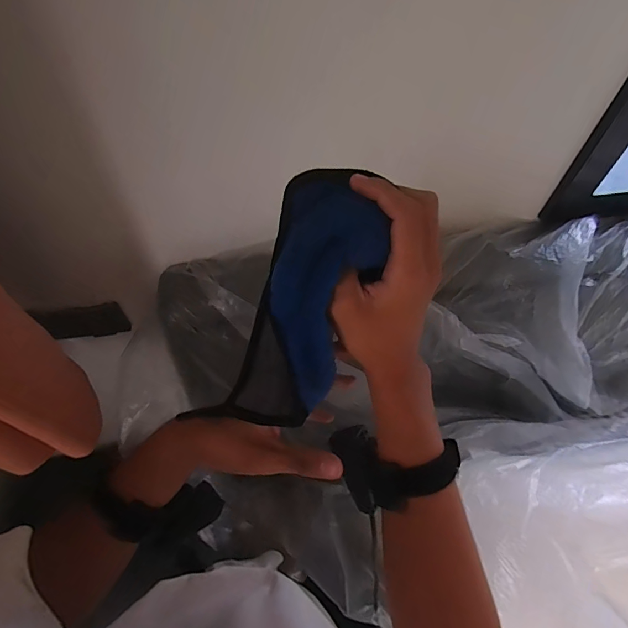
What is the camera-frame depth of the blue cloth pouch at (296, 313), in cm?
31.0
